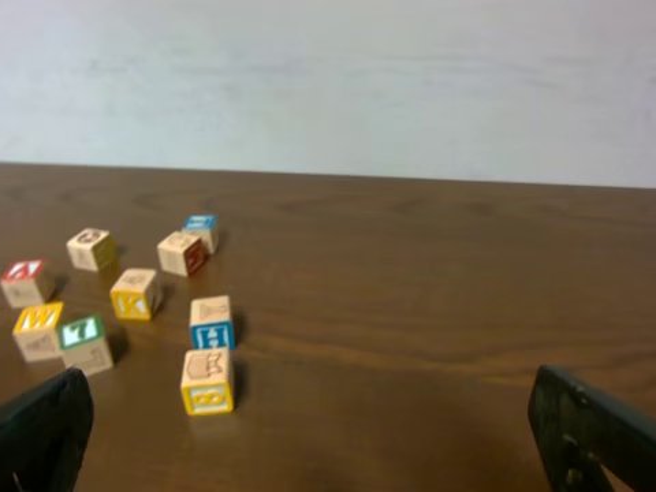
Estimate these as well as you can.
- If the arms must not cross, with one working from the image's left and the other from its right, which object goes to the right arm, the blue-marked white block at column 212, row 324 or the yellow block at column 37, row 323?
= the blue-marked white block
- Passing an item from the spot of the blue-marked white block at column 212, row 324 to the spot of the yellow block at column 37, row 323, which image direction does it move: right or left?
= left
